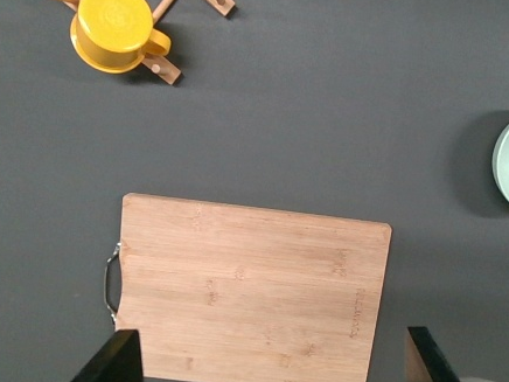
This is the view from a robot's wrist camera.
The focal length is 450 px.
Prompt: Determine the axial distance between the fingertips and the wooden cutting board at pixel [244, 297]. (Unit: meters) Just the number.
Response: 0.400

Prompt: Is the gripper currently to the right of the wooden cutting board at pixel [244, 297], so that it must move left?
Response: Yes

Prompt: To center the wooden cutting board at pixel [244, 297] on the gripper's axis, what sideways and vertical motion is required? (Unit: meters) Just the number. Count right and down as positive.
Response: -0.065, 0.114

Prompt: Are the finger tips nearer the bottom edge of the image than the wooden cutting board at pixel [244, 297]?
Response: Yes

